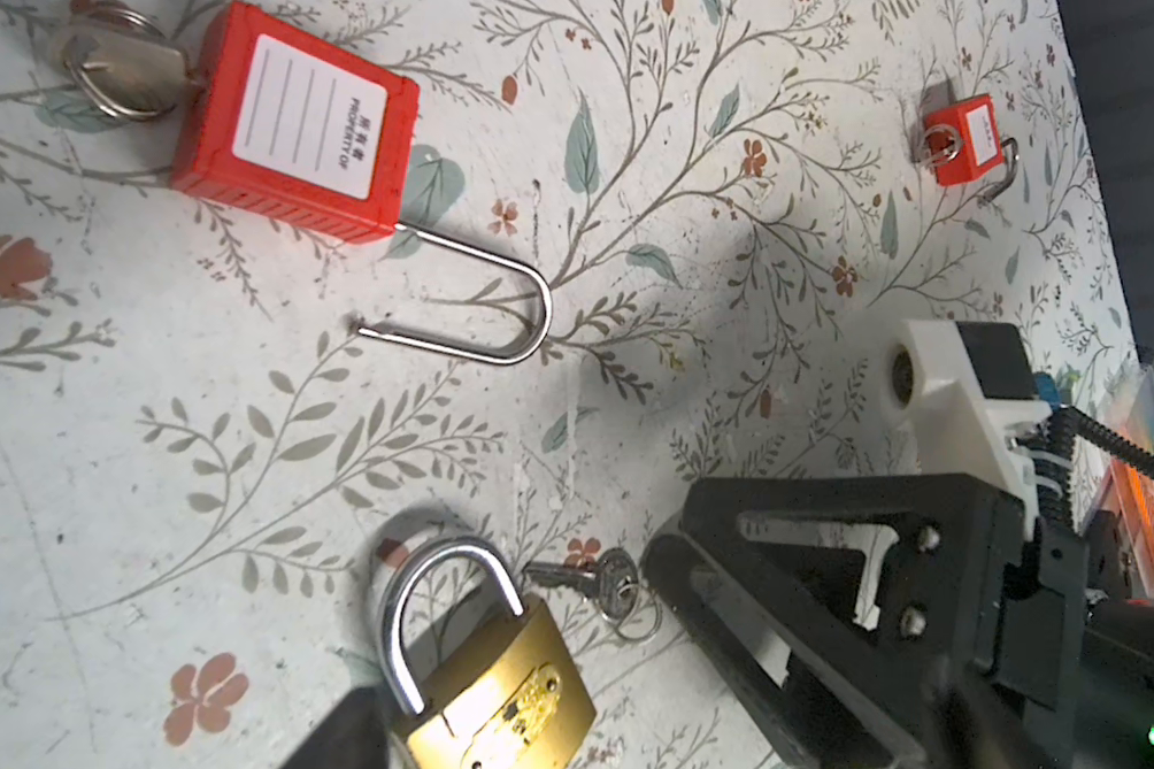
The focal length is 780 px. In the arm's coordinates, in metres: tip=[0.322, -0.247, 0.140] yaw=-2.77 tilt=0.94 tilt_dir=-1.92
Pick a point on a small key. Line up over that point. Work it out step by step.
Small key: at (609, 582)
Where the gripper would land: (296, 591)
Error right in the image ≈ 0.097 m
Error up in the image ≈ -0.009 m
Image right, in the arm's axes = (cos(yaw), sin(yaw)) = (cos(-2.77), sin(-2.77)) = (-0.932, -0.363)
Image up, in the arm's axes = (-sin(yaw), cos(yaw)) = (0.363, -0.932)
Move = error right × image right + error up × image up = 0.097 × (-0.932, -0.363) + (-0.009) × (0.363, -0.932) = (-0.094, -0.027) m
Target = tip + move = (0.322, -0.247) + (-0.094, -0.027) = (0.228, -0.274) m
Length of the move = √((-0.094)² + (-0.027)²) = 0.098 m
Lined up already (within 0.02 m)? 0.098 ≥ 0.02, so no
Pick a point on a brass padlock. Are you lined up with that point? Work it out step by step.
Brass padlock: at (494, 721)
Where the gripper would land: (296, 591)
Error right in the image ≈ 0.046 m
Error up in the image ≈ -0.033 m
Image right, in the arm's axes = (cos(yaw), sin(yaw)) = (cos(-2.77), sin(-2.77)) = (-0.932, -0.363)
Image up, in the arm's axes = (-sin(yaw), cos(yaw)) = (0.363, -0.932)
Move = error right × image right + error up × image up = 0.046 × (-0.932, -0.363) + (-0.033) × (0.363, -0.932) = (-0.055, 0.014) m
Target = tip + move = (0.322, -0.247) + (-0.055, 0.014) = (0.267, -0.233) m
Length of the move = √((-0.055)² + 0.014²) = 0.057 m
Lined up (within 0.02 m)? 0.057 ≥ 0.02, so no
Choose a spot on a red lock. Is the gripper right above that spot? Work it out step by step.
Red lock: at (295, 141)
Where the gripper would land: (296, 591)
Error right in the image ≈ -0.016 m
Error up in the image ≈ 0.095 m
Image right, in the arm's axes = (cos(yaw), sin(yaw)) = (cos(-2.77), sin(-2.77)) = (-0.932, -0.363)
Image up, in the arm's axes = (-sin(yaw), cos(yaw)) = (0.363, -0.932)
Move = error right × image right + error up × image up = -0.016 × (-0.932, -0.363) + 0.095 × (0.363, -0.932) = (0.049, -0.083) m
Target = tip + move = (0.322, -0.247) + (0.049, -0.083) = (0.371, -0.330) m
Length of the move = √(0.049² + (-0.083)²) = 0.096 m
Lined up (within 0.02 m)? 0.096 ≥ 0.02, so no
